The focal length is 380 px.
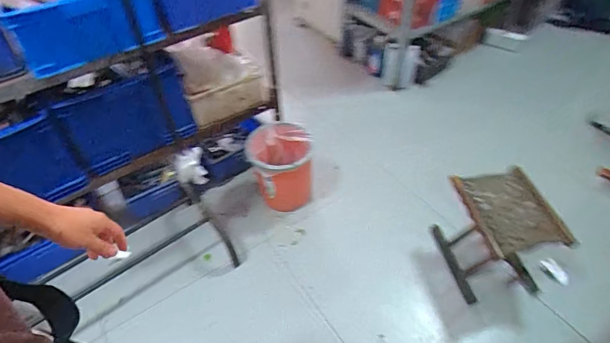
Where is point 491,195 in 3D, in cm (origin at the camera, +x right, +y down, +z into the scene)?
(56.6, 7.4, 116.6)

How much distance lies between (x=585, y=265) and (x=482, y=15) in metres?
1.47

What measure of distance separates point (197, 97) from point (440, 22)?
53.37 inches

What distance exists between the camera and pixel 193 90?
1.29 m

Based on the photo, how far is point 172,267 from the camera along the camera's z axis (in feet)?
4.30

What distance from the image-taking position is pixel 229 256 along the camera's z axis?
1.33 metres

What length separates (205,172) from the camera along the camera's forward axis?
1191 mm

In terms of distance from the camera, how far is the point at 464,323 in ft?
3.89

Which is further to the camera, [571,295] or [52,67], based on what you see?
[571,295]

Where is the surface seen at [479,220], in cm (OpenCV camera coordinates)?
(52.1, 14.7, 114.7)

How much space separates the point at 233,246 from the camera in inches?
52.00

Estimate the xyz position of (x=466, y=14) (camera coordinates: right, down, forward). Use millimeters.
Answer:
(861, -841, 2046)

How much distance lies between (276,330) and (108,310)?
21.33 inches

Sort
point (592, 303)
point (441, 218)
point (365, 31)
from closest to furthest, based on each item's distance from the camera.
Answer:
point (592, 303) < point (441, 218) < point (365, 31)

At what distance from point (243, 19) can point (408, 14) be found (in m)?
1.00

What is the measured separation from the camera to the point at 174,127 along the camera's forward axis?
1250 millimetres

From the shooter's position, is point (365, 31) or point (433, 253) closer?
point (433, 253)

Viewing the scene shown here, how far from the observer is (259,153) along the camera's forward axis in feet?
4.83

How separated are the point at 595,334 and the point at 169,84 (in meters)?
1.49

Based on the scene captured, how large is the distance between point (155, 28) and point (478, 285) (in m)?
1.25

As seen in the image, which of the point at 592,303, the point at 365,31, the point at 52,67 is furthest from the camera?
the point at 365,31

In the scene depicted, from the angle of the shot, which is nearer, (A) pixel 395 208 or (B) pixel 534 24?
(A) pixel 395 208

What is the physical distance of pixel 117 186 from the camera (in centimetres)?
136.0
